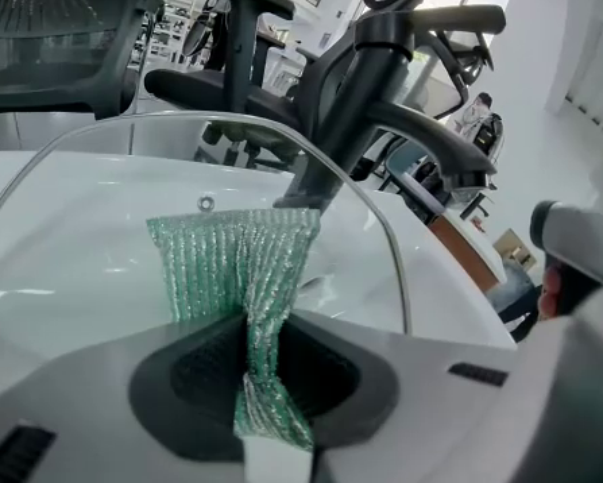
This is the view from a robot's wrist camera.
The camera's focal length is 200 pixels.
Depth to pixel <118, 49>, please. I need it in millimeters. 177 mm
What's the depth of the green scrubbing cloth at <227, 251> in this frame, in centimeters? 9.5 cm
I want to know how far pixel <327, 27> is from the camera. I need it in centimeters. 327.9 cm
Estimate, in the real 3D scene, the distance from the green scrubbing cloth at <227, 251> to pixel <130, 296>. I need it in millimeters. 62 mm
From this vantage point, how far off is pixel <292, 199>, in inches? 6.9 in
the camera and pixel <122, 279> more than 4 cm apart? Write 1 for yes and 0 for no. 1
